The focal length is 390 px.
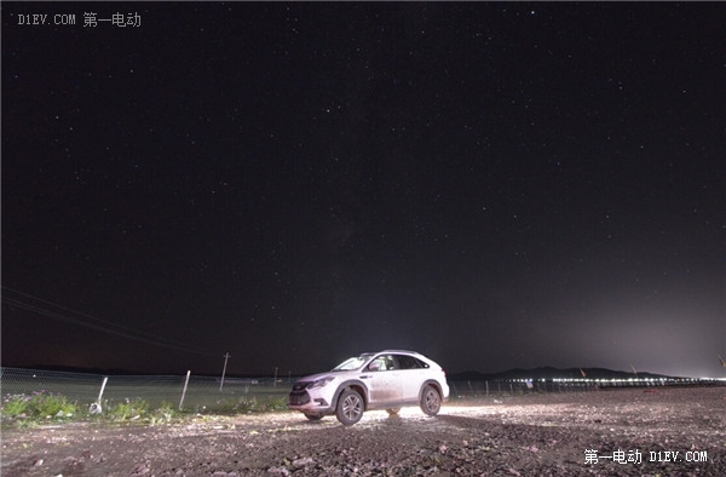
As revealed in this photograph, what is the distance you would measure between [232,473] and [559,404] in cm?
1522

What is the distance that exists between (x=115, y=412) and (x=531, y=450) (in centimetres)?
1158

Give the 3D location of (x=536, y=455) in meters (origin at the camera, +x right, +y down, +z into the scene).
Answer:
(2.37, 2.96, 5.28)

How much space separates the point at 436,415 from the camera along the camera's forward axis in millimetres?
11227

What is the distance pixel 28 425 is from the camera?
8.88 m

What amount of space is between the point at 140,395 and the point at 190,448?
2630cm

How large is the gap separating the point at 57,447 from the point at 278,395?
25496 mm

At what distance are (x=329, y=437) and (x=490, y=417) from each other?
587 centimetres

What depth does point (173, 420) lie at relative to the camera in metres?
10.9

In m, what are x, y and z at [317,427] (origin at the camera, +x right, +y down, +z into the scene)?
(-1.04, 4.33, 8.85)

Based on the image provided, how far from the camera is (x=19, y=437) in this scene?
24.2ft

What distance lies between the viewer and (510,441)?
6422mm

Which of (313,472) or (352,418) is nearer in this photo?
(313,472)

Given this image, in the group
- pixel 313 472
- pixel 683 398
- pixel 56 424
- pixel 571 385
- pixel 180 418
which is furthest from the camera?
pixel 571 385

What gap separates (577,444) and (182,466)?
5.76 meters

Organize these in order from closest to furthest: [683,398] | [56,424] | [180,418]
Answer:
[56,424]
[180,418]
[683,398]

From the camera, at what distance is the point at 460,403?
19.0 meters

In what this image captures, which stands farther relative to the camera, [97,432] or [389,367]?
[389,367]

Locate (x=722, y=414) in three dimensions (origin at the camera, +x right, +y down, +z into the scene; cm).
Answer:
(926, 453, 997)

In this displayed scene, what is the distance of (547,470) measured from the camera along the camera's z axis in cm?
454

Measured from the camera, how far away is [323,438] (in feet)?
23.2

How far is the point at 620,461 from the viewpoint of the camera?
4.89 metres

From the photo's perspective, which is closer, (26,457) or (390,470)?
(390,470)
